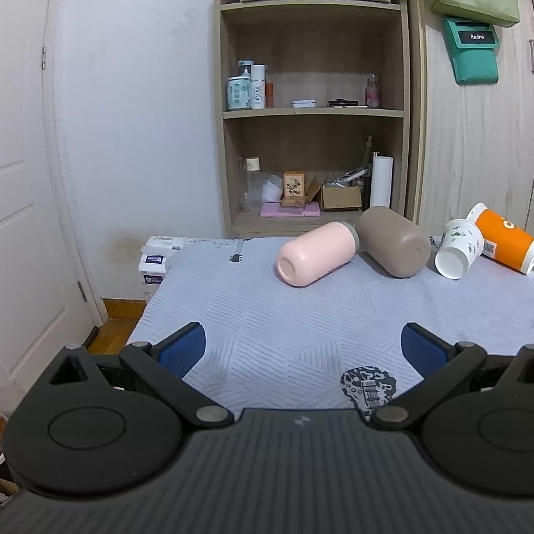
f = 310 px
Input: In the picture, is the white leaf-print paper cup at (458, 249) further left or further right than the tissue pack at (155, 259)?
Output: right
Input: The pink cup at (316, 253) doesn't move, so does the tissue pack at (155, 259) have to travel farther from the camera or closer to the camera to get to it?
Output: closer
Input: In terms of width, is the taupe cup at (392, 247) smaller than 39 millimetres? True or false?
Output: false
Input: Someone wants to drag the tissue pack at (155, 259) to the pink cup at (316, 253). Do they drag it right or left in the picture?
Output: right
Input: For the taupe cup at (392, 247) to end up at the pale blue patterned cloth at (296, 321), does it shift right or left?
Output: left
Input: To get the orange paper cup at (505, 238) over to the taupe cup at (392, 247), would it have to go right or left in the image?
Output: left
Input: Relative to the camera, is the orange paper cup at (505, 238) closer or farther than the tissue pack at (155, 259)?
Output: closer
Input: Seen from the camera, does the tissue pack at (155, 259) have to move closer or farther to get over to the taupe cup at (392, 247)?
Output: closer
